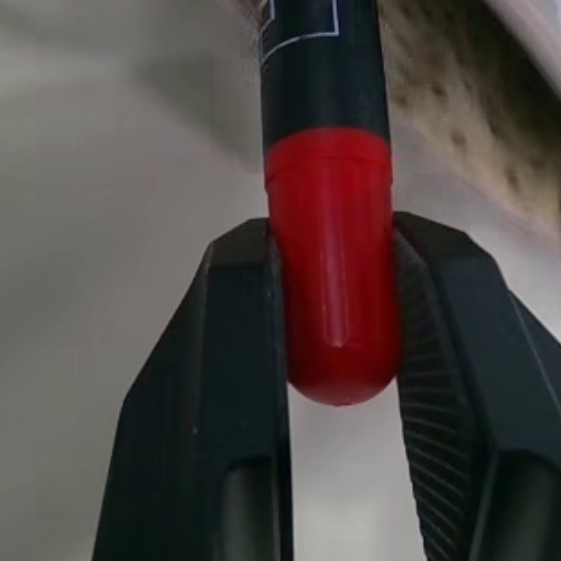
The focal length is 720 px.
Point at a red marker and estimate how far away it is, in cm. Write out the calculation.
Location: (321, 75)
Edges: (263, 126), (387, 120)
Size in pixels = sqrt((387 - 263)^2 + (126 - 120)^2) = 124 px
Real size ≈ 1.8 cm
Distance from the camera = focal length * real size / size in pixels = 720 * 1.8 / 124 = 10.5 cm
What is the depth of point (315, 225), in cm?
9.2
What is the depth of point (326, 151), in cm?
9.5
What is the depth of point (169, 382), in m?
0.07
